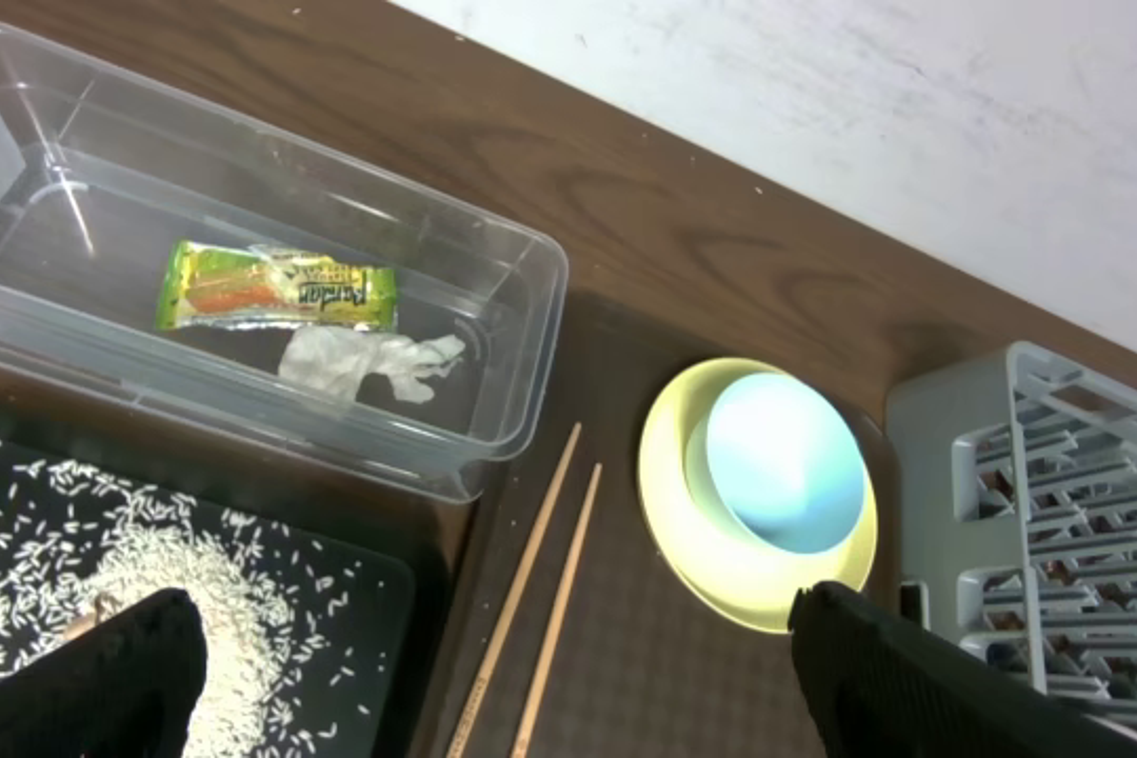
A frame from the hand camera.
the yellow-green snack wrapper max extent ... 13.1 centimeters
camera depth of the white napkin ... 38.8 centimeters
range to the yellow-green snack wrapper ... 40.9 centimeters
